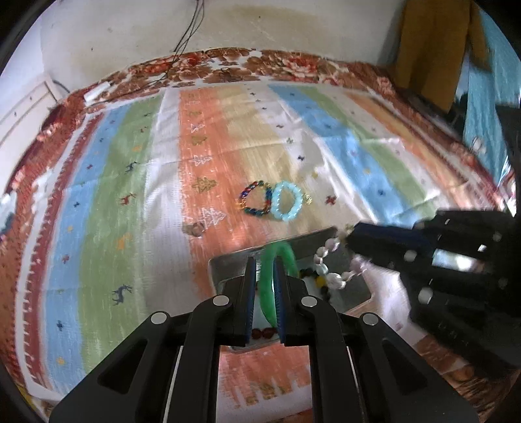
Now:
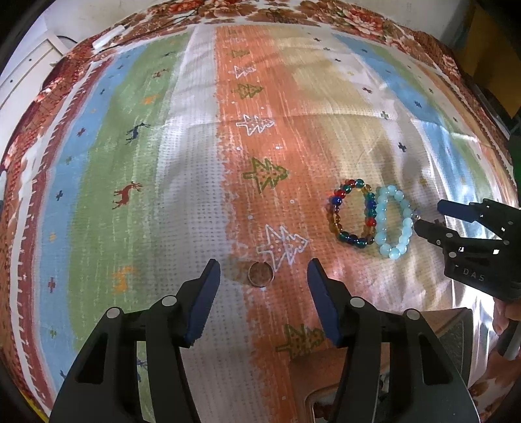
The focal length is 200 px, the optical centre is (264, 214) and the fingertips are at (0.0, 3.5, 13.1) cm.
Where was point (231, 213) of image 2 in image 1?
[184, 204]
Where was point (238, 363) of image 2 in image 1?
[184, 279]
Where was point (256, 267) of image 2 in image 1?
[196, 227]
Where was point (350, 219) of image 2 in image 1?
[254, 202]
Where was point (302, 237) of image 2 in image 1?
[223, 212]
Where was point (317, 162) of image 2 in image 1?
[235, 176]
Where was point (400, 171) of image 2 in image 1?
[295, 172]
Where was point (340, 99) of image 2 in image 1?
[256, 137]
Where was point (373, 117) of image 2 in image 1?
[279, 143]
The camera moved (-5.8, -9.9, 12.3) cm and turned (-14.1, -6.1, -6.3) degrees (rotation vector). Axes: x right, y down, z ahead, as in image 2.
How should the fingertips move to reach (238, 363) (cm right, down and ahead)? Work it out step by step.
Match in image 1: (184, 279)
Lens distortion: too large to triangulate
Depth ≈ 12.0 cm
Right of the camera ≈ -1.9 cm
Down from the camera ≈ 11.2 cm
Offset = (right, down, depth) - fingertips = (-1.9, 11.2, 12.0) - (0.0, 3.5, 13.1) = (-1.9, 7.7, -1.1) cm
Is that point where the fingertips would close? no
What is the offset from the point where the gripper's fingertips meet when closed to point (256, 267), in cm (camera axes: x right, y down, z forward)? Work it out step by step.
Match in image 1: (196, 227)
Lens distortion: small
With the camera's turn undone = (196, 227) rotated by (14.1, 6.1, 6.3) degrees = (220, 171)
Parallax in y = 171 - 267 = -96 px
Pixels from centre = 171 - 214 = -43 px
Depth = (focal length × move down - pixels from centre × move ahead) / parallax = (200 × (-9.9) - (-43) × 12.3) / (-96) = (-1980 - (-528.9)) / (-96) = -1451.1 / (-96) = 15.1 cm
Right of the camera = (x - centre x) × depth / focal length = (256 - 264) × 15.1 / 200 = -0.6 cm
Down from the camera = (y - centre y) × depth / focal length = (267 - 214) × 15.1 / 200 = 4.0 cm
Offset = (right, down, depth) - fingertips = (-0.6, 4.0, 15.1) - (0.0, 3.5, 13.1) = (-0.6, 0.5, 2.0) cm
Is that point where the fingertips would close? no
